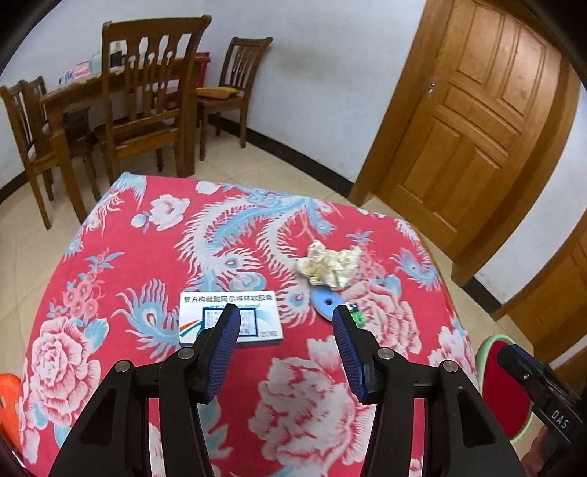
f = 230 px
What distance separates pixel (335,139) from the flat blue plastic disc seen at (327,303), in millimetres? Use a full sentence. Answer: The actual distance between pixel (335,139) and the flat blue plastic disc seen at (327,303) is close to 1331 mm.
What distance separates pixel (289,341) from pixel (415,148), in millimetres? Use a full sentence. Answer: The actual distance between pixel (289,341) and pixel (415,148) is close to 1501 mm.
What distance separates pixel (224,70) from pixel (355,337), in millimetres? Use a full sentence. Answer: The actual distance between pixel (224,70) and pixel (355,337) is close to 1963 mm.
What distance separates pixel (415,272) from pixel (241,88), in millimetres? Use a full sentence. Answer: The actual distance between pixel (415,272) and pixel (241,88) is close to 1685 mm.
